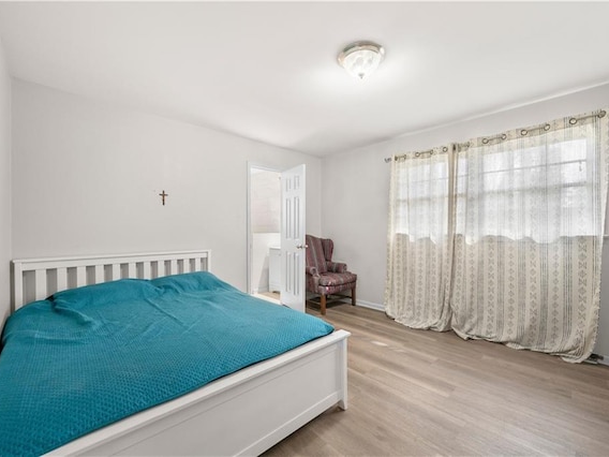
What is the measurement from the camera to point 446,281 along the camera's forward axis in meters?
3.24

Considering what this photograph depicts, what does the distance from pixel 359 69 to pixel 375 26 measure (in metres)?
0.30

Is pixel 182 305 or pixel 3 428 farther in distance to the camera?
pixel 182 305

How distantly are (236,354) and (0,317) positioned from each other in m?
1.68

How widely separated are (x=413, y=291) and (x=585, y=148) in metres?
2.18

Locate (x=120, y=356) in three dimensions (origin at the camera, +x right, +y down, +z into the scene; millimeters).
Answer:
(-876, 612, 1356)

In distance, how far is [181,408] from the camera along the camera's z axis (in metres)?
1.15

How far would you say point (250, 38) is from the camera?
183cm

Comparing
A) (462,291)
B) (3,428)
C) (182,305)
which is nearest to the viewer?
(3,428)

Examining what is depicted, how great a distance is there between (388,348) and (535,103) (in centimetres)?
283

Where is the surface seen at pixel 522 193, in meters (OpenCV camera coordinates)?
(2.17, -0.35, 2.75)

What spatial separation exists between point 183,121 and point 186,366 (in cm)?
286

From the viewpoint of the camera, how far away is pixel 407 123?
132 inches

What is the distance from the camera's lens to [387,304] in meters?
3.83

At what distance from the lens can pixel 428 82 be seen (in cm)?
237

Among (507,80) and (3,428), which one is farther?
(507,80)

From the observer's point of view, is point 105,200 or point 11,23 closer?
point 11,23

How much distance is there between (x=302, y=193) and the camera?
376cm

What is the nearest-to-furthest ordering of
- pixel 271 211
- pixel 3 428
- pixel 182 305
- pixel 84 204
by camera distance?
pixel 3 428 < pixel 182 305 < pixel 84 204 < pixel 271 211

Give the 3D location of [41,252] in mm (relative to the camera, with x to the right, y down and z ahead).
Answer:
(-2261, 208, 2458)

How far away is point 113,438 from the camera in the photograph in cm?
100

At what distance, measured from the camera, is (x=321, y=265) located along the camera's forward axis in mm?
4382

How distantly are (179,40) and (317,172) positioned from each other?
10.6 feet
